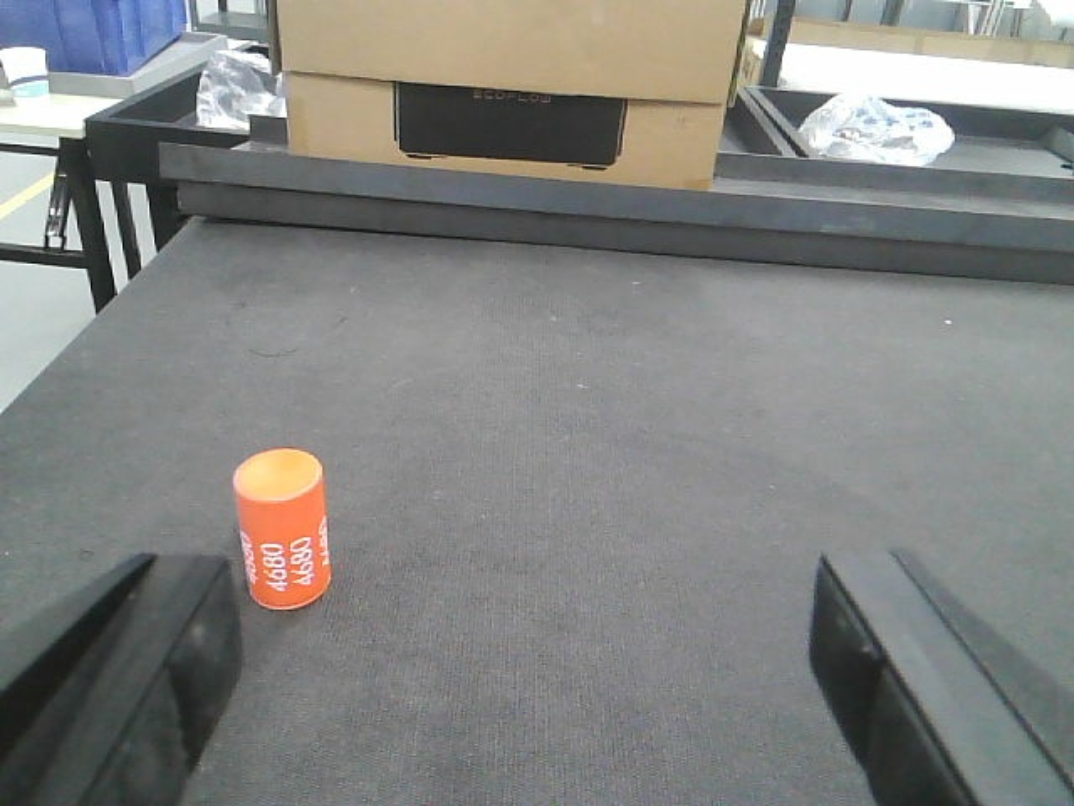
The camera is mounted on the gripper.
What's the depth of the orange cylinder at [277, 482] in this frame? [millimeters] The depth is 450 millimeters.
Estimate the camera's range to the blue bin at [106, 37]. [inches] Around 68.7 inches.
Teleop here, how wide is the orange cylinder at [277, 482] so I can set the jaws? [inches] The orange cylinder at [277, 482]: about 1.9 inches.
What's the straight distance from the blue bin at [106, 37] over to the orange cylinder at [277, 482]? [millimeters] That's roughly 1668 millimeters.
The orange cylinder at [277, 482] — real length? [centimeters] It measures roughly 8.8 centimeters.
